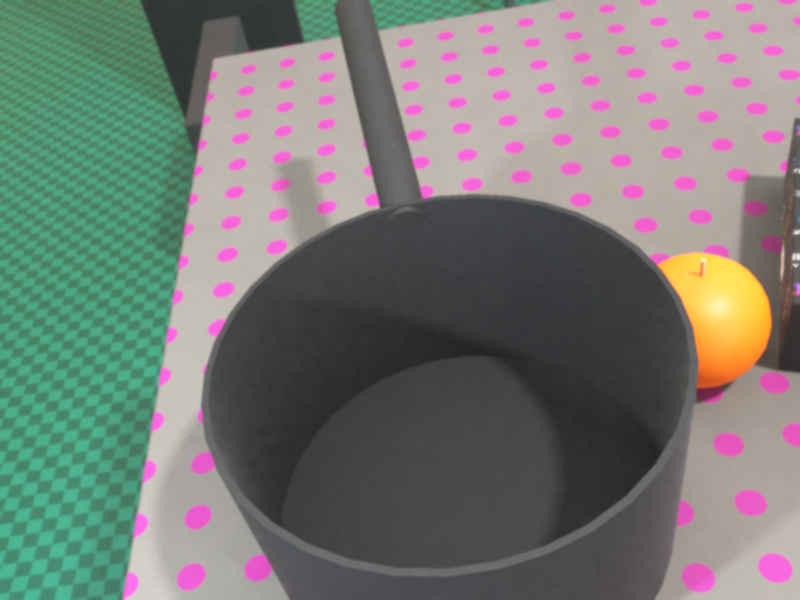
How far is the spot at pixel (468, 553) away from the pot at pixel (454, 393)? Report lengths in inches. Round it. approx. 4 inches
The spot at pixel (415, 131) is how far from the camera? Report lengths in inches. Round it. approx. 27 inches
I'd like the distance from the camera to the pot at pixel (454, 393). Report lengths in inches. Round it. approx. 20 inches
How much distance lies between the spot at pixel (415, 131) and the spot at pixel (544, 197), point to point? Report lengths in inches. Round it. approx. 5 inches
